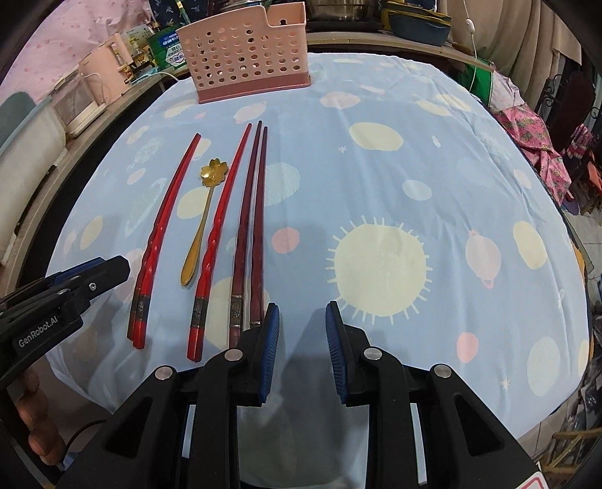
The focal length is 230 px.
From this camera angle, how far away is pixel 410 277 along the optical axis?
13.1cm

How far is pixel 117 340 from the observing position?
0.418 feet

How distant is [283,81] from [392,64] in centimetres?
25.9

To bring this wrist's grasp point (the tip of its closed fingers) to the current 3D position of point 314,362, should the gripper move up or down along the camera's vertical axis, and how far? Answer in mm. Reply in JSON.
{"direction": "down", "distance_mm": 22}

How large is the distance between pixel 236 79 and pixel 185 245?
0.893 ft

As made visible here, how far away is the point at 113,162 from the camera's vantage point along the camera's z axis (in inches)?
10.25

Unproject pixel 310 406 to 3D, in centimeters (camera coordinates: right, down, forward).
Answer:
(0.4, 8.0, 10.3)

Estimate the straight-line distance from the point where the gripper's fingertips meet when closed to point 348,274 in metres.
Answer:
0.04

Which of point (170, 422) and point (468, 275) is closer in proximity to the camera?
point (170, 422)

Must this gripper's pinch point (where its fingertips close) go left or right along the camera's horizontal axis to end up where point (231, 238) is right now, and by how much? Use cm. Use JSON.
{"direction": "left", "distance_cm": 5.1}

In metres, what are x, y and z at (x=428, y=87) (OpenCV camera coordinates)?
(0.206, -0.271, 0.268)

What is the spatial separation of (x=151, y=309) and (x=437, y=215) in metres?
0.22

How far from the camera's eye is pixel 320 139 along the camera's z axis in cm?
20.1

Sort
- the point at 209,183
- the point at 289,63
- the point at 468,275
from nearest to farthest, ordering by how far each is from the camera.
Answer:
the point at 468,275
the point at 209,183
the point at 289,63

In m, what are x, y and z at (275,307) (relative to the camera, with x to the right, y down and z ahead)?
(-0.014, 0.029, 0.121)

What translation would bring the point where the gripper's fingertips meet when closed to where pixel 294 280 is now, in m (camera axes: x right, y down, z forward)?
(-0.006, -0.020, 0.010)

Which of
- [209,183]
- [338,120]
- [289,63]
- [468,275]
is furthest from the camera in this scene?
[289,63]

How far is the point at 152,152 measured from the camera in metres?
0.24

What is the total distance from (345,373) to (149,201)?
0.754 ft

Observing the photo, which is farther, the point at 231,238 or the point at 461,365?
the point at 231,238

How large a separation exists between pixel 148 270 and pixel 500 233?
0.914 feet

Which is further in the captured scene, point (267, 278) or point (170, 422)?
point (267, 278)

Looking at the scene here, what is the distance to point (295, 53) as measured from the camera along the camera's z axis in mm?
237

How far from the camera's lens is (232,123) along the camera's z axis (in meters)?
0.24

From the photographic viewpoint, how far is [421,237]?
14.2 centimetres

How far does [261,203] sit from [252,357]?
11.9cm

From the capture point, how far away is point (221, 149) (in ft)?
0.71
